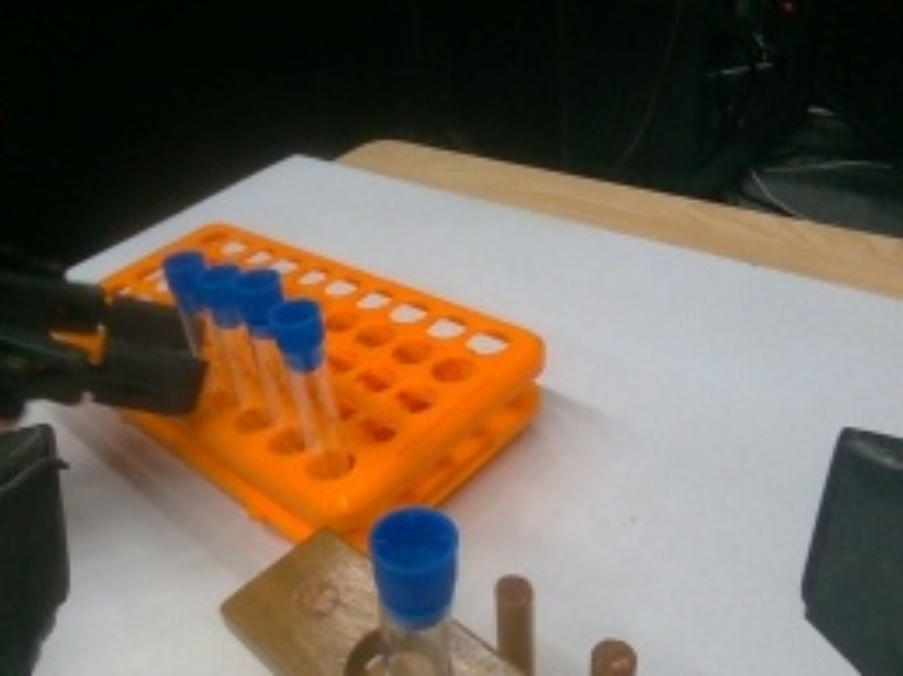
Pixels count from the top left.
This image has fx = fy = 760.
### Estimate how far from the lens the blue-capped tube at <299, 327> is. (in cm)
around 22.7 centimetres

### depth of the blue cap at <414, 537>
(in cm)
around 14.2 centimetres

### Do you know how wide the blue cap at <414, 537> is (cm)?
around 1.4 centimetres

